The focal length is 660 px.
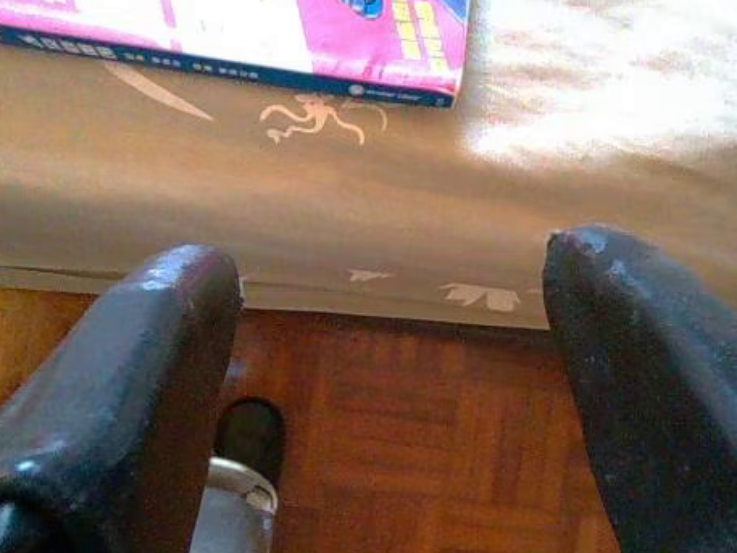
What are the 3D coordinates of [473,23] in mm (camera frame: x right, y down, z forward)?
(39, -95, 247)

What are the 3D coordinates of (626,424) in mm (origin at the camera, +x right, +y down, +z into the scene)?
(30, 17, 74)

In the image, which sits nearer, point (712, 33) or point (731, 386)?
point (731, 386)

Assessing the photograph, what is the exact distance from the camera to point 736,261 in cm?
29.9

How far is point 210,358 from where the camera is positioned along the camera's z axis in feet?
0.272

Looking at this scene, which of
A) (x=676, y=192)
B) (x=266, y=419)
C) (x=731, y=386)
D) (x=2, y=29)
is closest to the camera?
(x=731, y=386)

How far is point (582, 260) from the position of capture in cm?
8.7

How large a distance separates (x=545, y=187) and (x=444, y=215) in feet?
0.144

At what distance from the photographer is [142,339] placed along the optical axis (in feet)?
0.218

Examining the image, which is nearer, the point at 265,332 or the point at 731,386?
the point at 731,386

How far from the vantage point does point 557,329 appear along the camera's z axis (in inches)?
3.84

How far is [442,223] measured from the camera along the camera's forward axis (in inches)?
11.21

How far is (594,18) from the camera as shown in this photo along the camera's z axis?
25.3 cm

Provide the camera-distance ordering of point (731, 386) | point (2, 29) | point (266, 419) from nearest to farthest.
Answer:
point (731, 386) < point (2, 29) < point (266, 419)

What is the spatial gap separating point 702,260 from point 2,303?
64.0cm

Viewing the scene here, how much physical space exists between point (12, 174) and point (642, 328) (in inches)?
10.05

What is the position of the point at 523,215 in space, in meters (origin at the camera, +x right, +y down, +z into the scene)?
(0.067, -0.026, 0.280)

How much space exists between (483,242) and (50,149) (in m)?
0.183

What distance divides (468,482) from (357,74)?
1.951ft

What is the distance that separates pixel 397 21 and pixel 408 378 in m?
0.533

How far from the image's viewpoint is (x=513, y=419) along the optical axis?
2.437ft

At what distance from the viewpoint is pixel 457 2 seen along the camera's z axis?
0.246 metres
